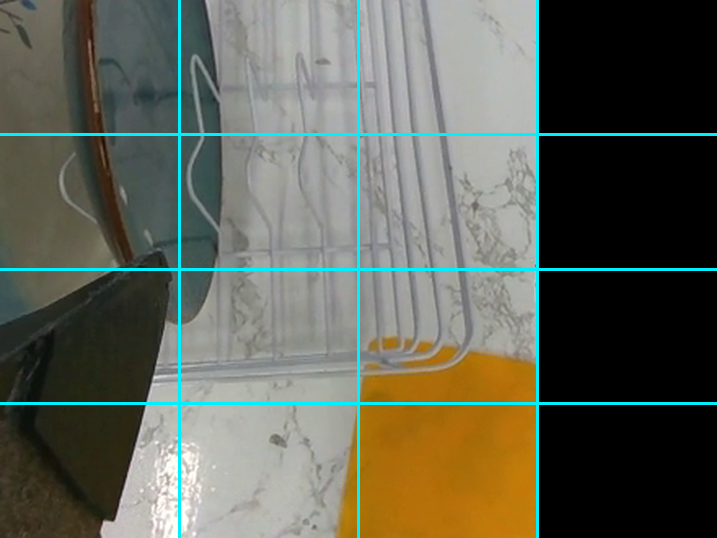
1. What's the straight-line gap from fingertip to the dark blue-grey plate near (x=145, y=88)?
0.159 meters.
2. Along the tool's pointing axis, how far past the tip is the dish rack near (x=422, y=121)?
0.238 meters.
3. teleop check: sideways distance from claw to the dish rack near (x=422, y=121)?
Right 0.047 meters.
